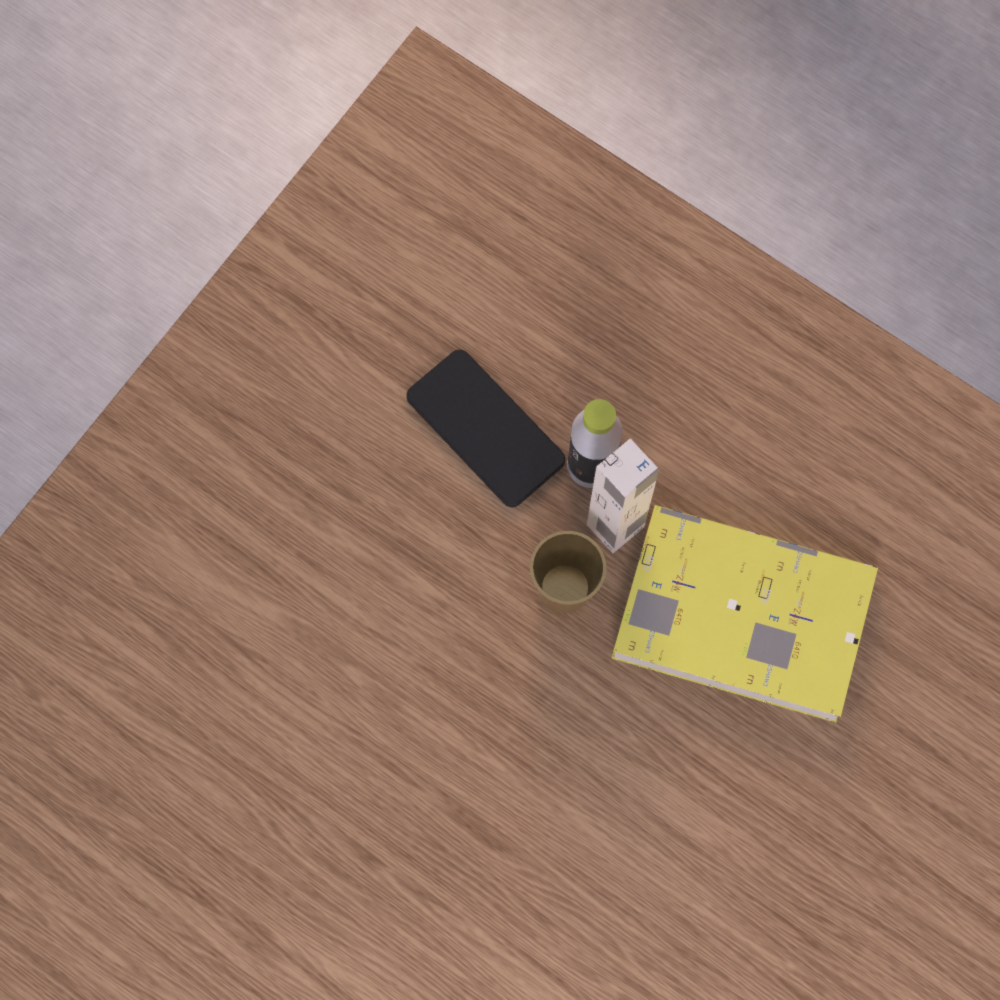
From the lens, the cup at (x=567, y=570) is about 2.18 metres away.
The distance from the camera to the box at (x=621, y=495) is 2.02 metres.
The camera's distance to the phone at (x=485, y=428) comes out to 2.22 metres.
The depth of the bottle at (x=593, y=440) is 2.09 metres.
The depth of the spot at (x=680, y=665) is 2.13 metres.
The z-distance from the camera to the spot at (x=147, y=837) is 2.10 metres.
